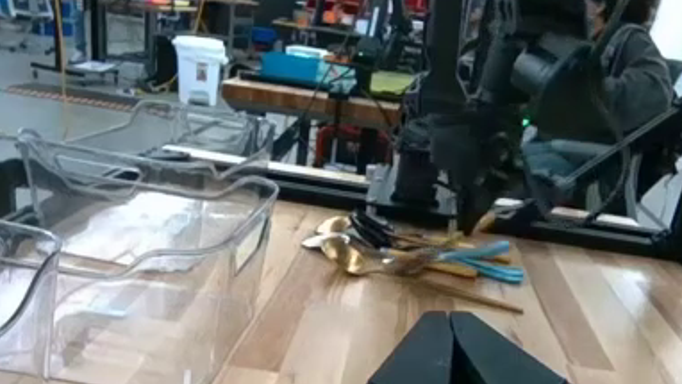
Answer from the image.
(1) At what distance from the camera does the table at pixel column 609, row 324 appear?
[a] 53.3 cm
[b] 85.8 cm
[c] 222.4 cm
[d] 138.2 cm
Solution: [a]
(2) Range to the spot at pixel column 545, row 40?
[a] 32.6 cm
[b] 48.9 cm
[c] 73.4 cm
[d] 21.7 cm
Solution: [b]
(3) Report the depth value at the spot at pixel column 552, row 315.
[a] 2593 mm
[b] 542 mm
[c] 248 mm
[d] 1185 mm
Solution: [b]
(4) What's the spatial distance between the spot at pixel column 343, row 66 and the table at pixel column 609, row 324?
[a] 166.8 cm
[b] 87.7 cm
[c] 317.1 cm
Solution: [a]
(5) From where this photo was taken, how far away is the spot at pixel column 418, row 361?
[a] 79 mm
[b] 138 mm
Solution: [a]
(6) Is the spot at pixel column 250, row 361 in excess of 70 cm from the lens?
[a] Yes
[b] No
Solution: [b]
